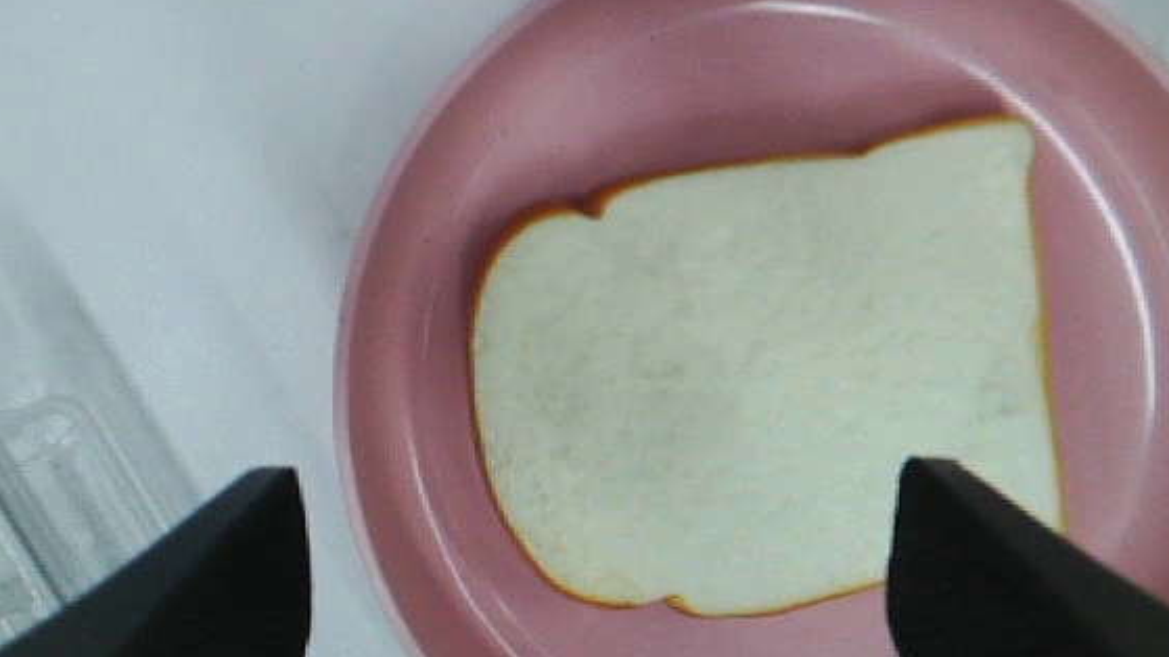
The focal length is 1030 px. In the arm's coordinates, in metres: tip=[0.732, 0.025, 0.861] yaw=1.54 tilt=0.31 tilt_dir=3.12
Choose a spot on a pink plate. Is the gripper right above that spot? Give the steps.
Pink plate: pixel (812, 32)
Going straight down, the gripper lands at: (585, 382)
Offset right in the image ≈ 0.052 m
Offset up in the image ≈ 0.081 m
Image right, in the arm's axes = (cos(yaw), sin(yaw)) = (cos(1.54), sin(1.54)) = (0.031, 1.000)
Image up, in the arm's axes = (-sin(yaw), cos(yaw)) = (-1.000, 0.031)
Move = offset right × image right + offset up × image up = 0.052 × (0.031, 1.000) + 0.081 × (-1.000, 0.031) = (-0.079, 0.055) m
Goal = tip + move = (0.732, 0.025) + (-0.079, 0.055) = (0.653, 0.080) m
Length of the move = √((-0.079)² + 0.055²) = 0.096 m
Lined up (within 0.02 m)? 0.096 ≥ 0.02, so no
